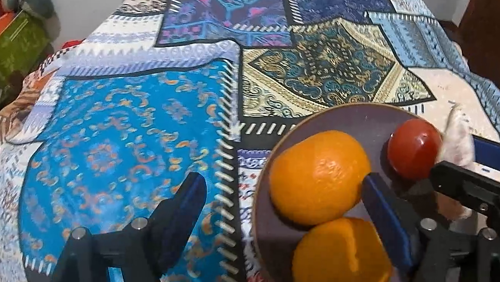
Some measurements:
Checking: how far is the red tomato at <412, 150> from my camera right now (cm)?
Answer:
Somewhere near 15.7cm.
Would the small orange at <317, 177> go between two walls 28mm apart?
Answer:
no
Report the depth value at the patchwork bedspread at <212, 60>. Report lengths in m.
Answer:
Approximately 0.261m.
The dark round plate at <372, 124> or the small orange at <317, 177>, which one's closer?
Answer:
The small orange is in front.
